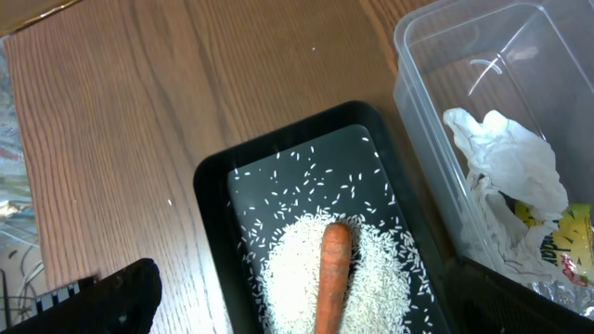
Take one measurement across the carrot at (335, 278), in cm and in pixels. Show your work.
True span ≈ 2.5 cm
Edge pixels: (319, 277), (347, 279)
Apparent span = √((347 - 319)² + (279 - 277)²) = 28 px
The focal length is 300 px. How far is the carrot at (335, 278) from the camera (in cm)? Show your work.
Distance from the camera = focal length · true span / apparent span = 300 · 2.5 / 28 = 26.8 cm
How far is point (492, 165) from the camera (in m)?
0.253
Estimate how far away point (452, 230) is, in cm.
26.9
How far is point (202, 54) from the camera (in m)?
0.354
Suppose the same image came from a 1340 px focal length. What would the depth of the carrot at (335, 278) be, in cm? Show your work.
Distance from the camera = focal length · true span / apparent span = 1340 · 2.5 / 28 = 119.6 cm
